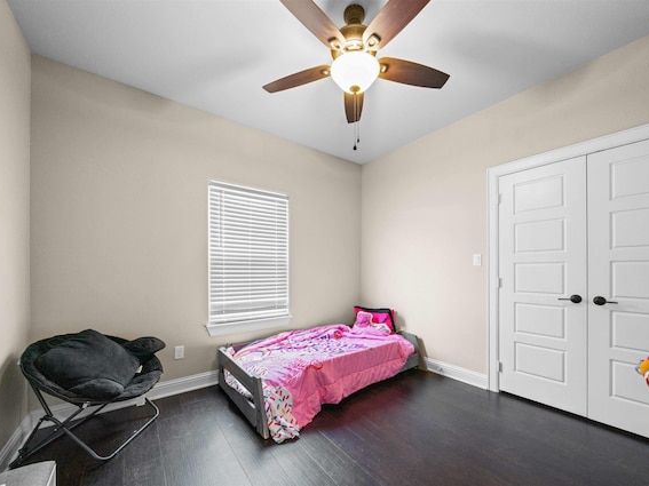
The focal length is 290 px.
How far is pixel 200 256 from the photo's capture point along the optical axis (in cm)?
296

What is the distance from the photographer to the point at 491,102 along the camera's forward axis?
2764 millimetres

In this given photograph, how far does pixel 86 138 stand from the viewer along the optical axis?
2460mm

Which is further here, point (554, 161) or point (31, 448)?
point (554, 161)

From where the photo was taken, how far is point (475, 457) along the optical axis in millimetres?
1806

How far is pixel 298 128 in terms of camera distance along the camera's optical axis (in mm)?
3323

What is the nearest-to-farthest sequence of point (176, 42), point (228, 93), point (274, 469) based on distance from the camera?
point (274, 469)
point (176, 42)
point (228, 93)

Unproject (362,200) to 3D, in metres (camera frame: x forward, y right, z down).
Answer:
(4.35, 0.57, -0.63)

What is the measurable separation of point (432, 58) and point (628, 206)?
5.85 feet

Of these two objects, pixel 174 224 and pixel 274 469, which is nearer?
pixel 274 469

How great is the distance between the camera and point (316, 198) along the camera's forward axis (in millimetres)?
3861

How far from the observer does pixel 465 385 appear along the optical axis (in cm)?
286

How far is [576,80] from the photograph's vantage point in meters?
2.28

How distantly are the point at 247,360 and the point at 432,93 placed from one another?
2956 millimetres

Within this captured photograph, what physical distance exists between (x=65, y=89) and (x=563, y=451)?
4.45m

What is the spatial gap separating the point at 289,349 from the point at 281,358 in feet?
0.96

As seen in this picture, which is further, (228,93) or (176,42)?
(228,93)

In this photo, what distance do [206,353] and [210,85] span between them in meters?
2.50

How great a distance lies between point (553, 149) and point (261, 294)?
314cm

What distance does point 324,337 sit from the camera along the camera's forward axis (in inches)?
129

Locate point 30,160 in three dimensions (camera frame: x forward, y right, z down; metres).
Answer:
(2.25, -2.18, -0.61)

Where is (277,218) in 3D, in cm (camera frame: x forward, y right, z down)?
(351, -55, -29)

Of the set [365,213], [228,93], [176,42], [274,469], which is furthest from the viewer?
[365,213]
